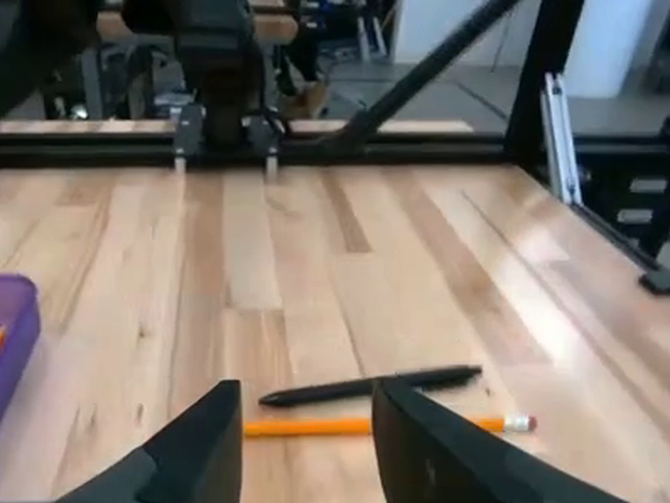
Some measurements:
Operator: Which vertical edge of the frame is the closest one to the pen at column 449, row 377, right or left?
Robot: right
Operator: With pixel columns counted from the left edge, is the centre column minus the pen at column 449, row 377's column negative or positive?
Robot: negative
